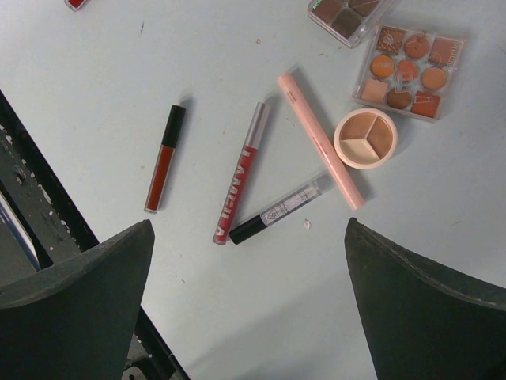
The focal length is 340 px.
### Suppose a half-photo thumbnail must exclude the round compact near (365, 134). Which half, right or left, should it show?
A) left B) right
A) left

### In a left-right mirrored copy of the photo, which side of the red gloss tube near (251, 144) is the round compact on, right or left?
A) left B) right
A) left

